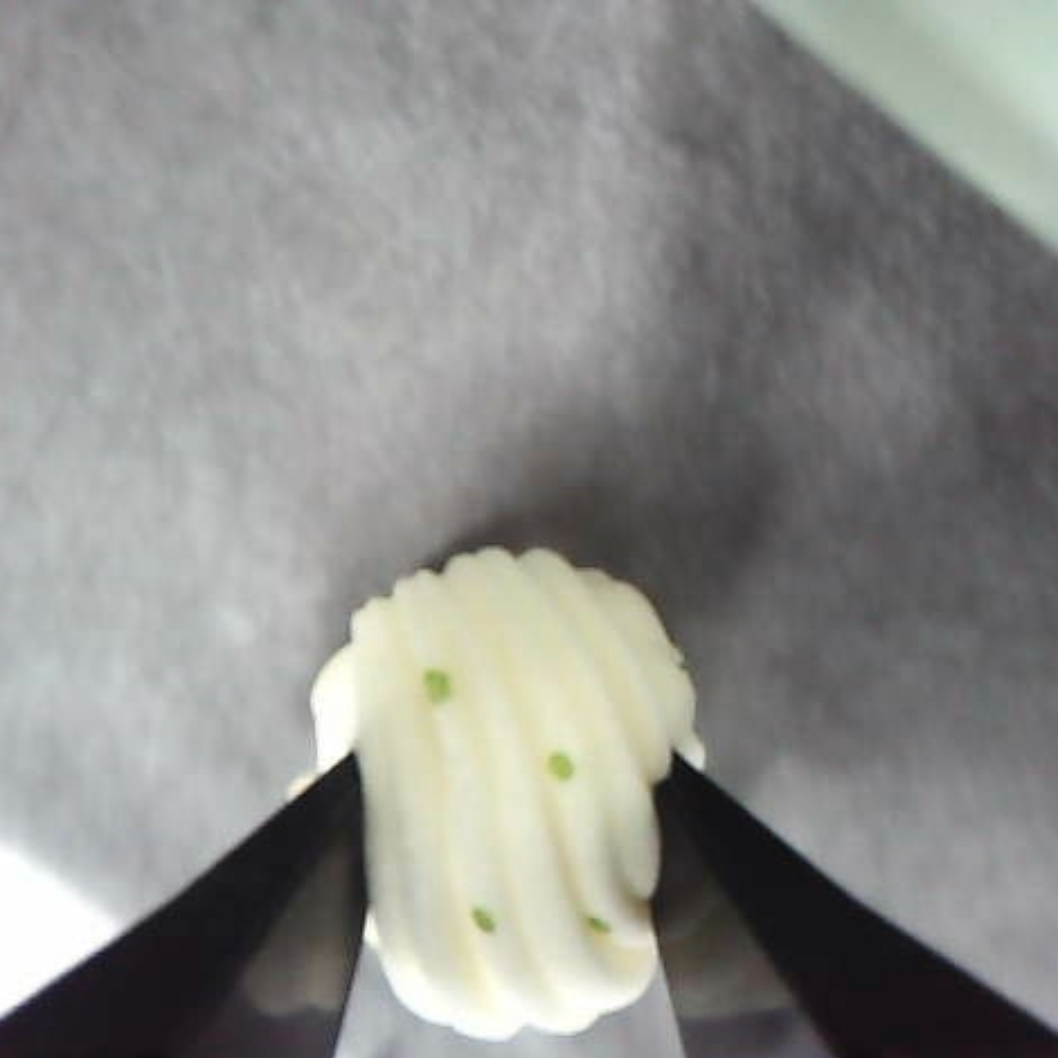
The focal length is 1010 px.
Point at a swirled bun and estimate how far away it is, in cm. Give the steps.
Position in the image: (507, 777)
Endpoints: (458, 554), (586, 1028)
Size in pixels = √((586 - 458)² + (1028 - 554)²) = 491 px
Physical size ≈ 5.4 cm
Distance from the camera = focal length × physical size / size in pixels = 1010 × 5.4 / 491 = 11.1 cm
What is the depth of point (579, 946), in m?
0.102
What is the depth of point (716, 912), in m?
0.090
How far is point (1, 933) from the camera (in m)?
0.158
